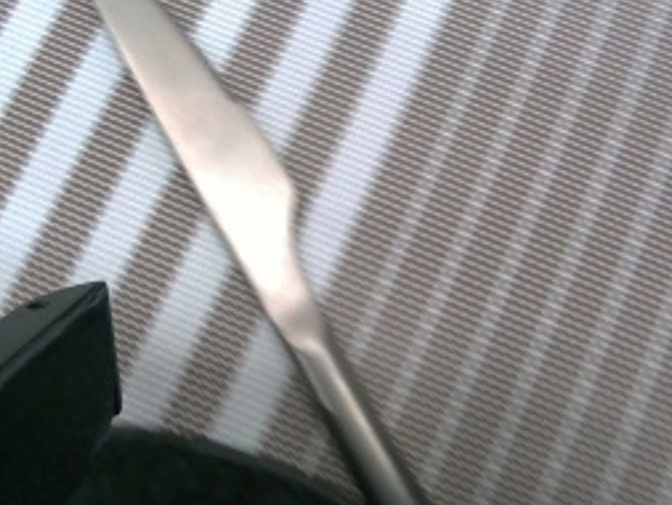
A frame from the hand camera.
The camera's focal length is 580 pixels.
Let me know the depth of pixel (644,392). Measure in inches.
5.1

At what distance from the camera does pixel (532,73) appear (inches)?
5.7

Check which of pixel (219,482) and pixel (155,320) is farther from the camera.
pixel (155,320)

